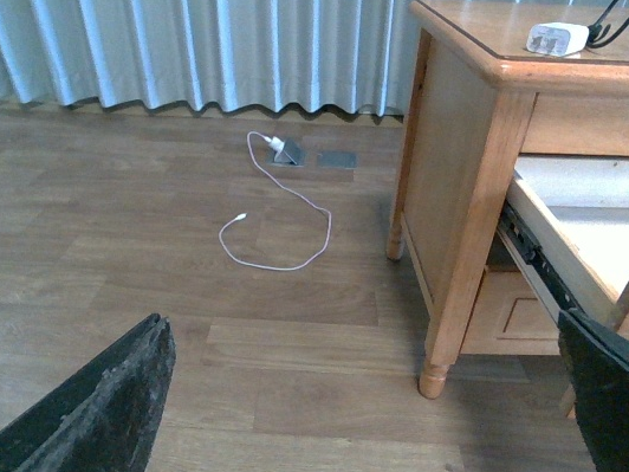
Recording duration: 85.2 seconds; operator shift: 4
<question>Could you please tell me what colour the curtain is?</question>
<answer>Light blue</answer>
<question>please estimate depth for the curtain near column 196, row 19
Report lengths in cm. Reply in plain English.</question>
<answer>The camera is separated from the curtain near column 196, row 19 by 157 centimeters.</answer>
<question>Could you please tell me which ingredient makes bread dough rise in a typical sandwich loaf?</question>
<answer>Yeast</answer>
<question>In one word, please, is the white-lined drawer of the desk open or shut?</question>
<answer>Open</answer>
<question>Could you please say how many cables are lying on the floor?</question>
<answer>There is one cable lying on the floor.</answer>
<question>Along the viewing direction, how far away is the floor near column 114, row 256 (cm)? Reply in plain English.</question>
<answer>In camera coordinates, the floor near column 114, row 256 has a depth of 101 centimeters.</answer>
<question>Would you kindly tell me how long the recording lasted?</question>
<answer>85.2 seconds</answer>
